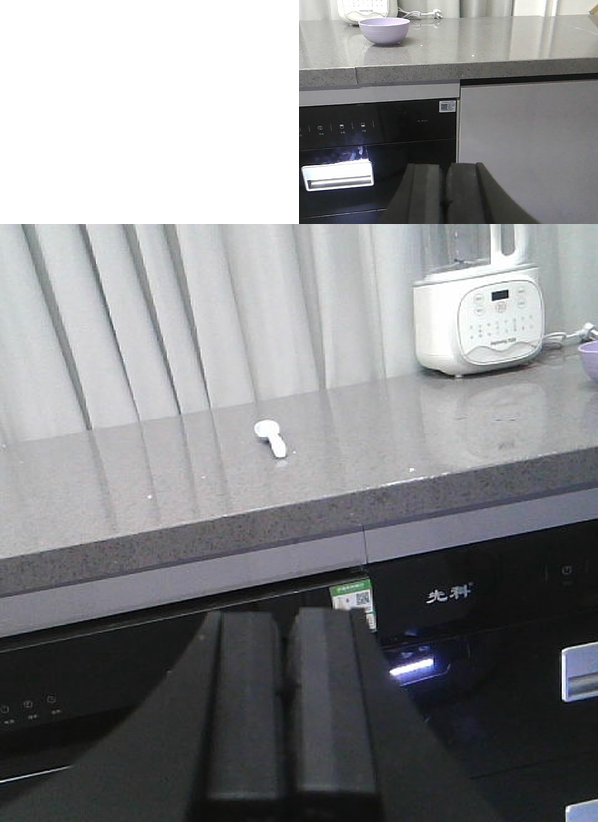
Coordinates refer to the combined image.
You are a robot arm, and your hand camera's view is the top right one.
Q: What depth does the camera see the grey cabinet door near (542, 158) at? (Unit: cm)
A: 81.1
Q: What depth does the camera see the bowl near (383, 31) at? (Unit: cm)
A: 74.5
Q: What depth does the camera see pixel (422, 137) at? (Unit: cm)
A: 73.5
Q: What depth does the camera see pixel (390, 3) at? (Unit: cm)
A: 102.2
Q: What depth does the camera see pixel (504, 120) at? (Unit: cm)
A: 74.2
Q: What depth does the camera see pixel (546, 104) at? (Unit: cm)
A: 74.3
